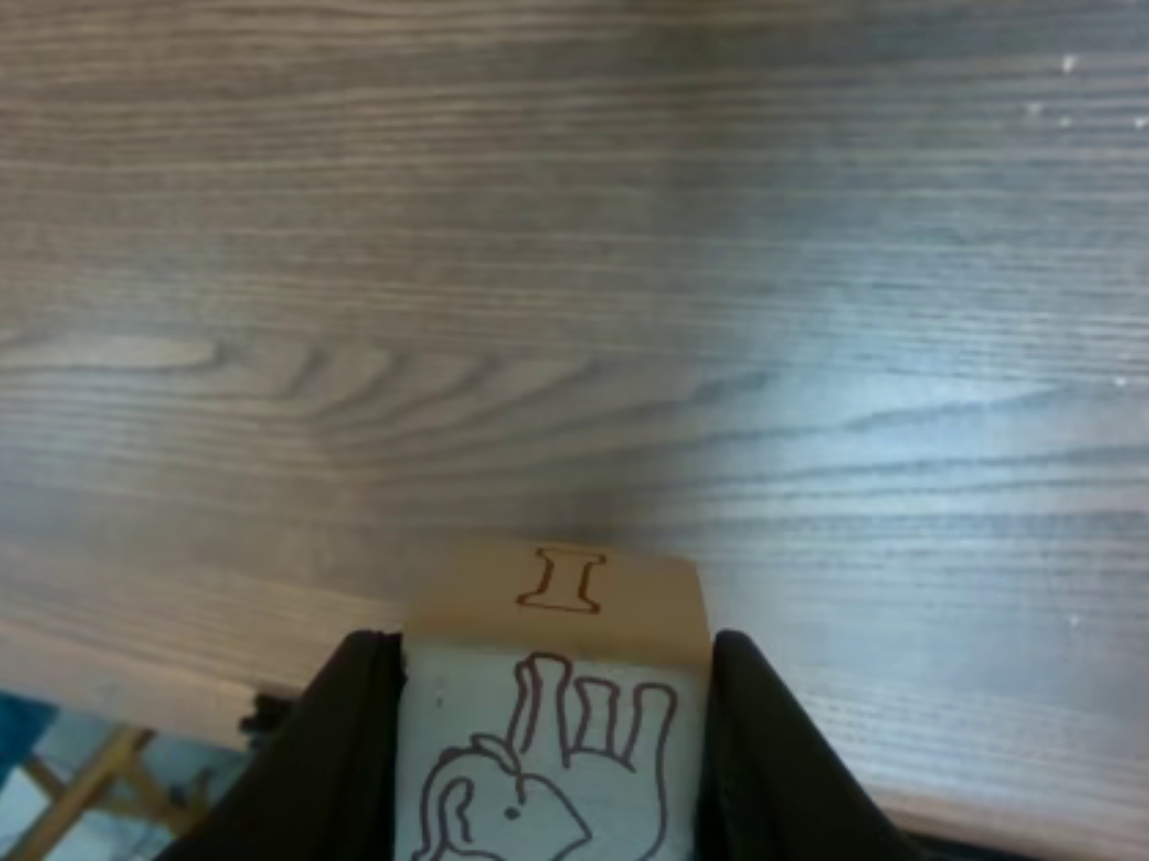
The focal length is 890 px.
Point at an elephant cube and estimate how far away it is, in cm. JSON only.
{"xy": [555, 629], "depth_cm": 8.7}
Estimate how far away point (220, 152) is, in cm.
26.1
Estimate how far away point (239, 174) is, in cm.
26.4
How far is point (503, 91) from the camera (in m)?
0.223
